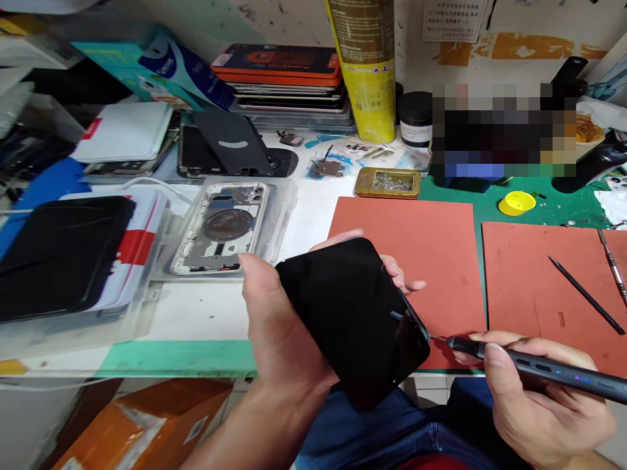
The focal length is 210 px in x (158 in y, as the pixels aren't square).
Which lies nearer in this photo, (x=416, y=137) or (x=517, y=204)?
(x=517, y=204)

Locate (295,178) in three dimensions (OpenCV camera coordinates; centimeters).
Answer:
(-2.1, -11.0, 34.7)

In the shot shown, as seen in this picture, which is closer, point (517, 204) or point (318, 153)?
point (517, 204)

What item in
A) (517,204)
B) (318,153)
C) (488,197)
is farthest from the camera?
(318,153)

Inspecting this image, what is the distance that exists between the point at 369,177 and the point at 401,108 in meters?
0.140

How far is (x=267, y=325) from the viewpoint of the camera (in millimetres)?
147

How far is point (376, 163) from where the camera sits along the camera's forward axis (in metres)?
0.316

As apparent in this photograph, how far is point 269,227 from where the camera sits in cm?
29.2

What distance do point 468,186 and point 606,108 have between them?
262 millimetres

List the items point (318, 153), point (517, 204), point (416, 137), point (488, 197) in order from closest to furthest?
point (517, 204) < point (488, 197) < point (416, 137) < point (318, 153)

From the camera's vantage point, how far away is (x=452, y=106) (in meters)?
0.236

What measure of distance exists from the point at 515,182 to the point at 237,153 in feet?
1.279

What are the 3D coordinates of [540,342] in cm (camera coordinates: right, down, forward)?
(15.2, 10.5, 9.6)

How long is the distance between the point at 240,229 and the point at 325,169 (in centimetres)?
15.6

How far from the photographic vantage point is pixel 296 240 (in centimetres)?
29.2

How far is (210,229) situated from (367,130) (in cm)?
27.8

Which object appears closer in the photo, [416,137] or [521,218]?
[521,218]

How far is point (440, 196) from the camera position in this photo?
0.832 ft

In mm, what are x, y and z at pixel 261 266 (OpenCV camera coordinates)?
(-26, 24, 149)

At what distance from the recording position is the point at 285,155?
37.5 cm

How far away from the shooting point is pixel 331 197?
12.27 inches

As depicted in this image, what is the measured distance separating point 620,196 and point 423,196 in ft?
1.004

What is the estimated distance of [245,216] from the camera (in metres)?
0.303
